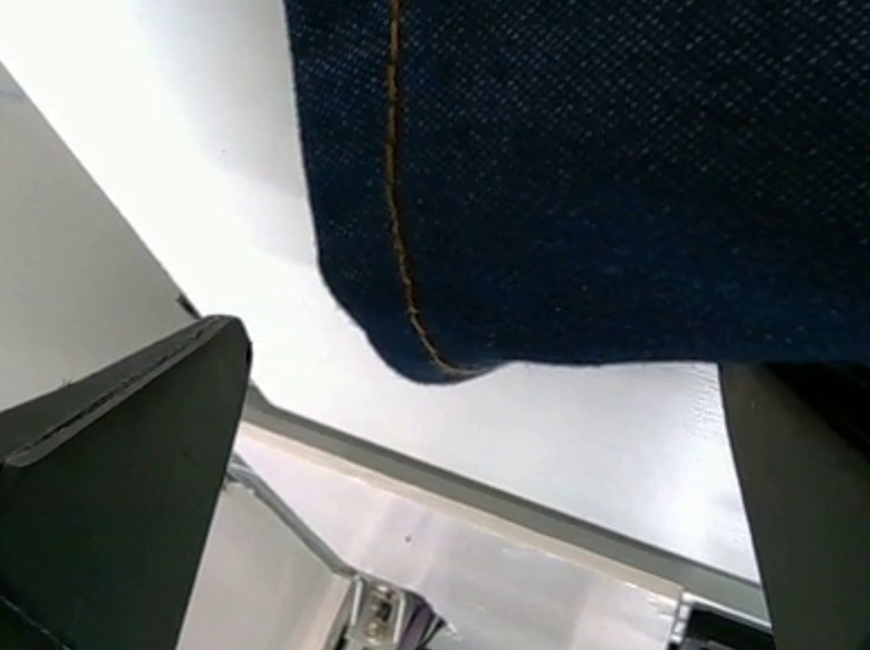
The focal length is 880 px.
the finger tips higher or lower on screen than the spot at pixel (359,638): Higher.
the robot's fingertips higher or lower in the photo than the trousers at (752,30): Lower.
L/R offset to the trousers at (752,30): 0.027 metres to the right.
